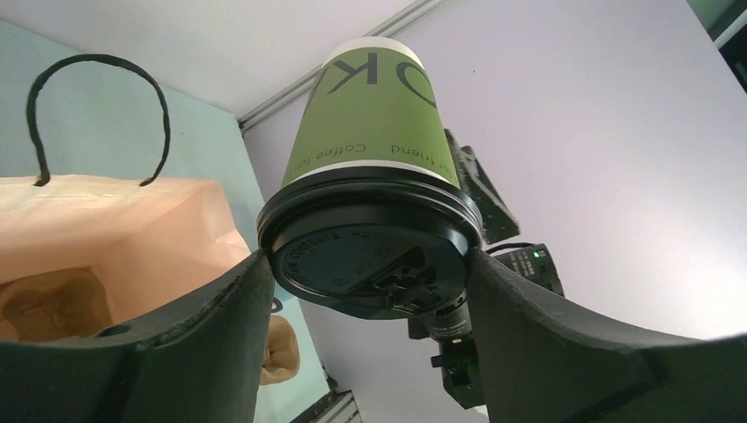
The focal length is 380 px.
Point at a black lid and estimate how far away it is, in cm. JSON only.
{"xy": [369, 228], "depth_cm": 11.3}
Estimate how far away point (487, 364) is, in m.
0.119
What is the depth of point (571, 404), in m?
0.069
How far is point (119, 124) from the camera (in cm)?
63.5
